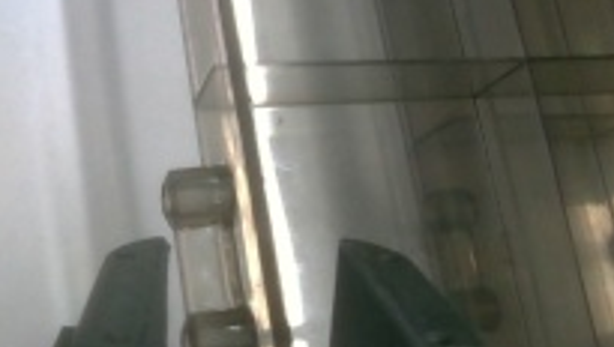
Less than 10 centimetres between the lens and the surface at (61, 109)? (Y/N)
N.
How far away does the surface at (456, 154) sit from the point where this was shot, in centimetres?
18 centimetres.
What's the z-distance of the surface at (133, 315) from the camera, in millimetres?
73 millimetres.
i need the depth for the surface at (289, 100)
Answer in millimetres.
182 millimetres.
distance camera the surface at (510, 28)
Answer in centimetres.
16 centimetres.
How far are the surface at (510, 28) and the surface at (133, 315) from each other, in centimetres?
12 centimetres.
